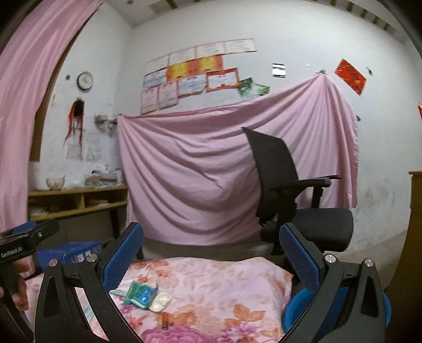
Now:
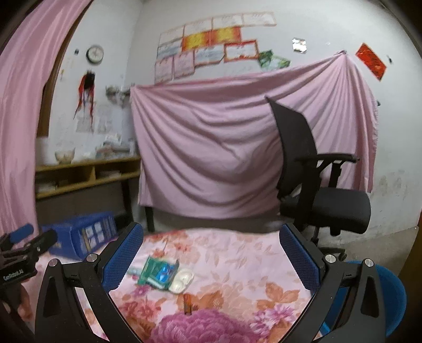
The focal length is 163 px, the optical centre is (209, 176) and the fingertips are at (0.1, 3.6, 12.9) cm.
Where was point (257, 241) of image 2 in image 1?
[230, 268]
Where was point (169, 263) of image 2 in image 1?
[151, 287]
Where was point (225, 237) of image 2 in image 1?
[202, 265]
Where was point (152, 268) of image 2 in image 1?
[135, 291]
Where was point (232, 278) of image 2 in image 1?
[206, 300]
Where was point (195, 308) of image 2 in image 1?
[171, 324]
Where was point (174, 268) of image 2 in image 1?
[154, 291]
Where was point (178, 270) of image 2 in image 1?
[157, 293]
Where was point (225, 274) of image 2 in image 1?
[200, 297]
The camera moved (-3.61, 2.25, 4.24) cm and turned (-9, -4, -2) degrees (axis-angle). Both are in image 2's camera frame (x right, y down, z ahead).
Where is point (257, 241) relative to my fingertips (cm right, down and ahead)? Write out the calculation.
In image 1: (230, 268)
Lens distortion: too large to triangulate
Depth ≈ 32.1 cm
Right of the camera ≈ 10.4 cm
Down from the camera ≈ 14.2 cm
Offset = (right, down, depth) - fingertips = (10.4, 14.2, 32.1) - (0.1, 3.6, 12.9) = (10.3, 10.6, 19.2) cm
Between the fingers? no
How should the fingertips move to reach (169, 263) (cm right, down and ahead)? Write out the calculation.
In image 1: (151, 287)
Lens distortion: too large to triangulate
Depth ≈ 26.2 cm
Right of the camera ≈ -7.3 cm
Down from the camera ≈ 16.1 cm
Offset = (right, down, depth) - fingertips = (-7.3, 16.1, 26.2) - (0.1, 3.6, 12.9) = (-7.4, 12.5, 13.3) cm
Between the fingers? no
